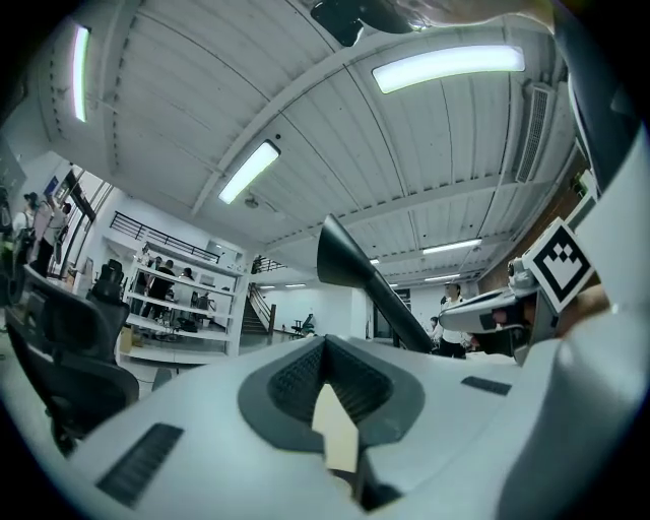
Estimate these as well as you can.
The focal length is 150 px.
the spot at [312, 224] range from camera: 3.05 m
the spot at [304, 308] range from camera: 6.01 m
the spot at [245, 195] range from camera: 2.29 m
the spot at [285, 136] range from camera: 1.40 m
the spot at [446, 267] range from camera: 4.80 m
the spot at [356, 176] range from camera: 1.89 m
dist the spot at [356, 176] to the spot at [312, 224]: 1.41 m
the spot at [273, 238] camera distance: 3.65 m
